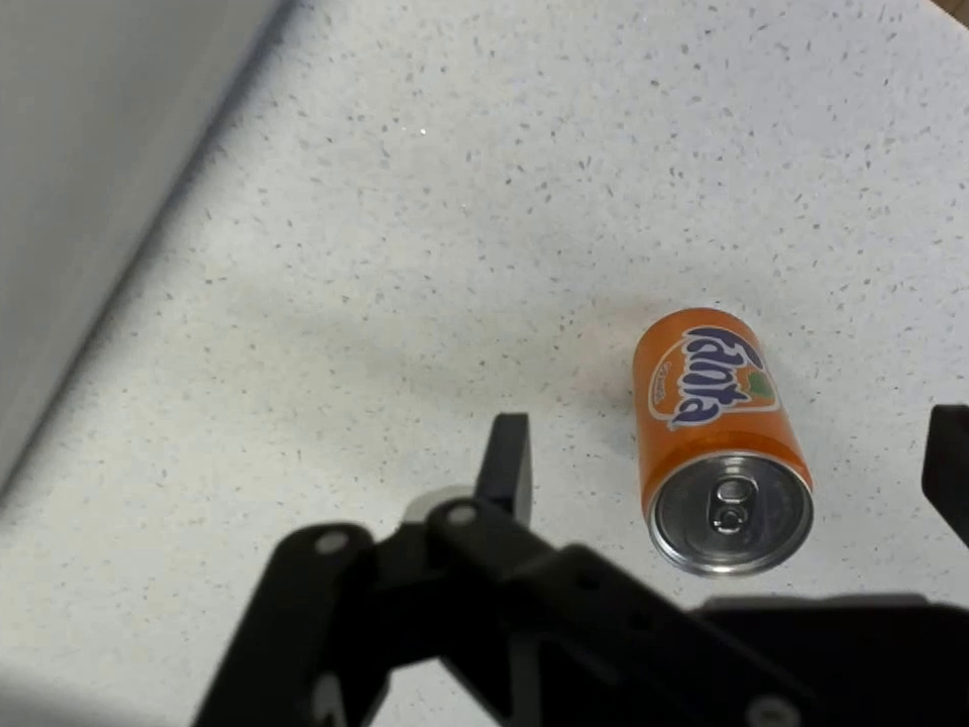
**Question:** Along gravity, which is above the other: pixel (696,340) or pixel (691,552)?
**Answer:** pixel (691,552)

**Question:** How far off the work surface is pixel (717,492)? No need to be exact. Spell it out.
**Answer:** one hundred one millimetres

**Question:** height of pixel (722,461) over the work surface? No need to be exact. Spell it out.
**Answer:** one hundred one millimetres

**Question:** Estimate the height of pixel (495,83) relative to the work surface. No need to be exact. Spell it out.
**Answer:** zero millimetres

